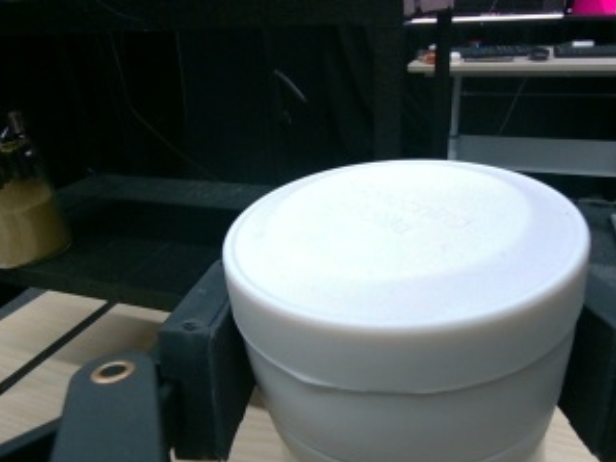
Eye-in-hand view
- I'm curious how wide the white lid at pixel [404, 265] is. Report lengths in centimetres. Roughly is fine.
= 5
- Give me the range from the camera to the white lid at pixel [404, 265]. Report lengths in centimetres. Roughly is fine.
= 6
